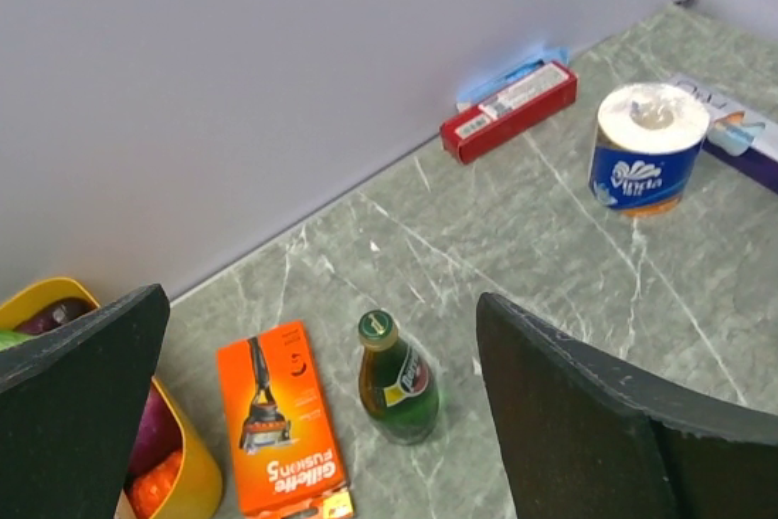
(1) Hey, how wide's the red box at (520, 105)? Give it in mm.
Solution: 61 mm
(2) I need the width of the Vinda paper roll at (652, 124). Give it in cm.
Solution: 10.1 cm
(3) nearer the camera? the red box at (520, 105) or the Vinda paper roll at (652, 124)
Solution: The Vinda paper roll
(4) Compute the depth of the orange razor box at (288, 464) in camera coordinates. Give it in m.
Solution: 0.519 m
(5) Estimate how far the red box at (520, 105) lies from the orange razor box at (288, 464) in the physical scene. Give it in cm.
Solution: 50.8 cm
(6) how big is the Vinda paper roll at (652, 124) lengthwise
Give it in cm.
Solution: 14.2 cm
